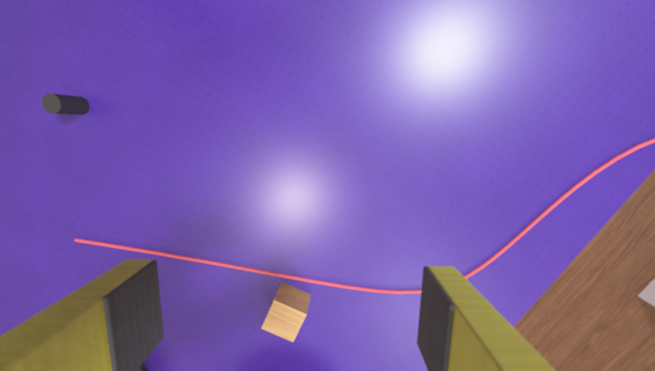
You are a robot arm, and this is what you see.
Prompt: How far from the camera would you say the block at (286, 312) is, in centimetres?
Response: 26.3 cm.

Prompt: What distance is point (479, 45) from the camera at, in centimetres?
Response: 24.0 cm.

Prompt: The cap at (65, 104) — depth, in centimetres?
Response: 24.5 cm.

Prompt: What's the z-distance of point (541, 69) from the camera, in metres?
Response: 0.241 m.

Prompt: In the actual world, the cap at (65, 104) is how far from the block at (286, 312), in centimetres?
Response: 25.3 cm.

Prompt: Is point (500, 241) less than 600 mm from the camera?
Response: Yes.

